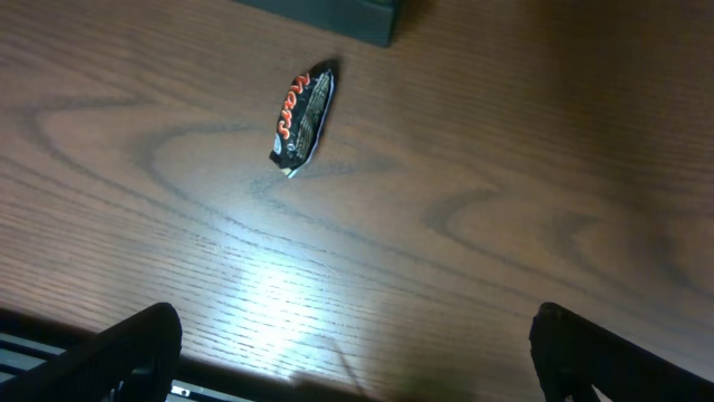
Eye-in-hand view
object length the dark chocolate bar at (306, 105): 9 centimetres
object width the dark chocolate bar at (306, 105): 3 centimetres
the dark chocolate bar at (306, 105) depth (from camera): 25 centimetres
